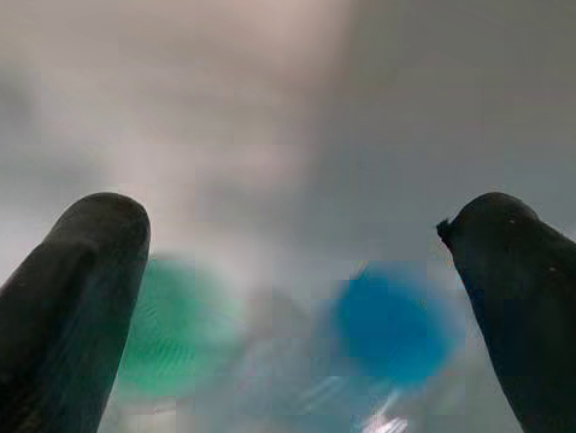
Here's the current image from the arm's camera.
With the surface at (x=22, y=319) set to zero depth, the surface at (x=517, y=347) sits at 2.2 cm.
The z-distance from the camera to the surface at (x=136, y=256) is 9.2 cm.
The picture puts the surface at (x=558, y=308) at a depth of 7.1 cm.
